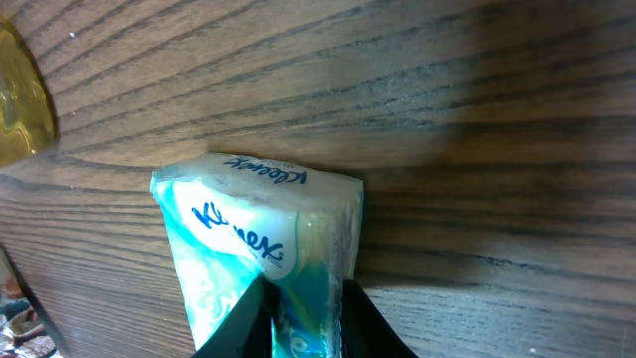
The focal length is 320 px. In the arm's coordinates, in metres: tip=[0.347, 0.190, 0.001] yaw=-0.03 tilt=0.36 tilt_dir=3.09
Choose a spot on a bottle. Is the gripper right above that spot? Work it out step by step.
Bottle: at (27, 125)
Where the gripper would land: (314, 296)
Offset right in the image ~ -0.116 m
Offset up in the image ~ 0.040 m
Image right, in the arm's axes = (cos(yaw), sin(yaw)) = (cos(-0.03), sin(-0.03)) = (1.000, -0.030)
Image up, in the arm's axes = (-sin(yaw), cos(yaw)) = (0.030, 1.000)
Move = offset right * image right + offset up * image up = -0.116 * (1.000, -0.030) + 0.040 * (0.030, 1.000) = (-0.115, 0.043) m
Target = tip + move = (0.347, 0.190) + (-0.115, 0.043) = (0.232, 0.233) m
Distance to move = sqrt((-0.115)**2 + 0.043**2) = 0.123 m
Lined up (within 0.02 m)? 0.123 >= 0.02, so no
